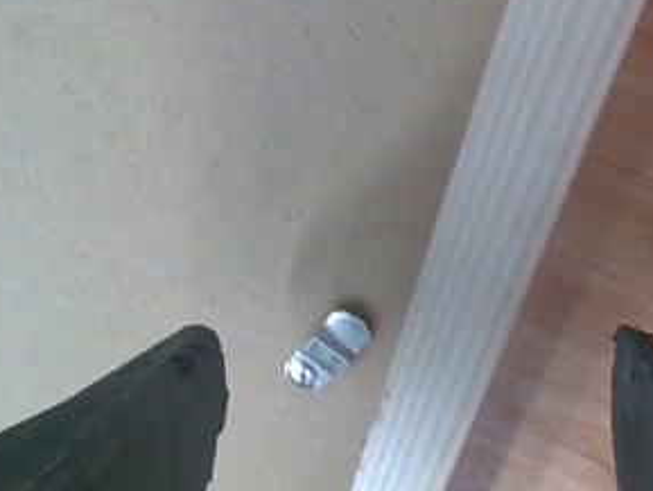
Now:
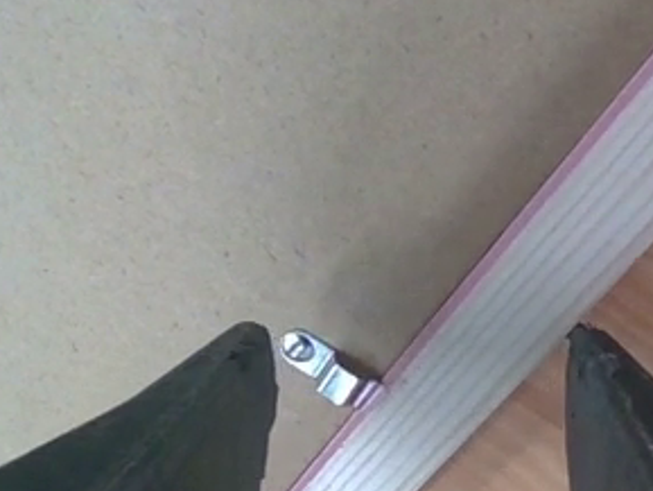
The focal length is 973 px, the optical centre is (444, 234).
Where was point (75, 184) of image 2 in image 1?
[87, 306]
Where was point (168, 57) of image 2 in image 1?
[117, 180]
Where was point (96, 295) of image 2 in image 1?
hidden
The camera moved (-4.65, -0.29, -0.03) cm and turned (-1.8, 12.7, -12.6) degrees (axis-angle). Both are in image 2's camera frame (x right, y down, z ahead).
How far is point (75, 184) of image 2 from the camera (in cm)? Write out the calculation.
Same point in image 1: (87, 306)
Lens distortion: small
Corrected for the turn = (87, 306) rotated by (1.8, -12.7, 12.6) degrees = (-187, 168)
Shift in x = -187 - 75 = -262 px
Pixels from centre = -187 - 444 = -631 px
Depth = (focal length * move right - pixels from centre * move ahead) / shift = (973 * (-4.65) - (-631) * (-0.03)) / (-262) = (-4524.45 - 18.93) / (-262) = -4543.38 / (-262) = 17.3 cm
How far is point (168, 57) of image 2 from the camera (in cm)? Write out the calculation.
Same point in image 1: (117, 180)
Lens distortion: small
Corrected for the turn = (117, 180) rotated by (1.8, -12.7, 12.6) degrees = (-120, 39)
Shift in x = -120 - 168 = -288 px
Pixels from centre = -120 - 444 = -564 px
Depth = (focal length * move right - pixels from centre * move ahead) / shift = (973 * (-4.65) - (-564) * (-0.03)) / (-288) = (-4524.45 - 16.92) / (-288) = -4541.37 / (-288) = 15.8 cm
